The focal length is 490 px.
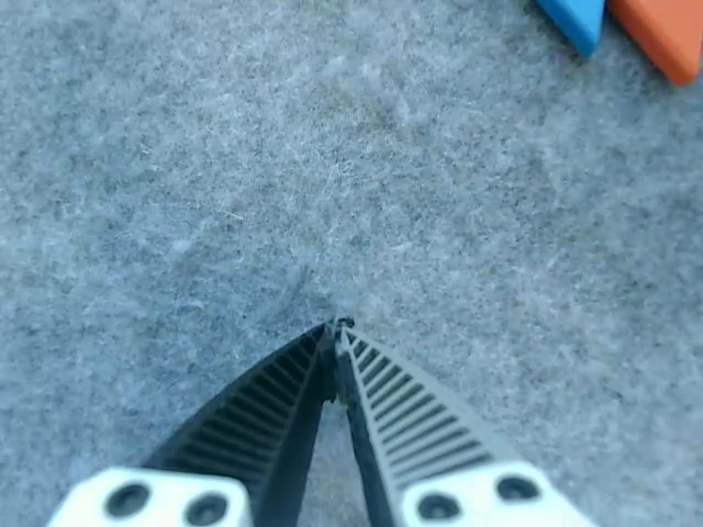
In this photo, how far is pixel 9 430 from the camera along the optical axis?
0.447ft

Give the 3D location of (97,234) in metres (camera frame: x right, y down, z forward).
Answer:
(-0.071, -0.008, 0.139)

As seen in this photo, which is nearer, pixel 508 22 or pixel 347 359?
pixel 347 359

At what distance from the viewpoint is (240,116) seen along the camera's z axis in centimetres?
13.8

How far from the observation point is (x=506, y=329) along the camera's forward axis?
0.126m

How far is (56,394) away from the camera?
136 mm

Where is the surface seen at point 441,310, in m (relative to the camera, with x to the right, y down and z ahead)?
(0.023, 0.012, 0.128)

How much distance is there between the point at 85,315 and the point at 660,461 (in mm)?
153

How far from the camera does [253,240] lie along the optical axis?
5.29 inches

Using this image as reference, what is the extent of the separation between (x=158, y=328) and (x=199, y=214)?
0.033 m

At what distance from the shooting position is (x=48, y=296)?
139 mm

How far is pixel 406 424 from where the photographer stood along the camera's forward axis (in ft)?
0.287

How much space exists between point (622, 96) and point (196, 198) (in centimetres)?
11.6

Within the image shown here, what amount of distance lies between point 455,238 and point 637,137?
2.08 inches

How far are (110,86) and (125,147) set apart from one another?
0.019 metres

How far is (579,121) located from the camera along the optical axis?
129 millimetres

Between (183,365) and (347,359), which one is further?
(183,365)

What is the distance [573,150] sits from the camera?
129 mm

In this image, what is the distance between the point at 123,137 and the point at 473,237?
0.101 metres

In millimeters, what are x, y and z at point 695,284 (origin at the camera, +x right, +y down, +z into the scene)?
(85, 5, 123)
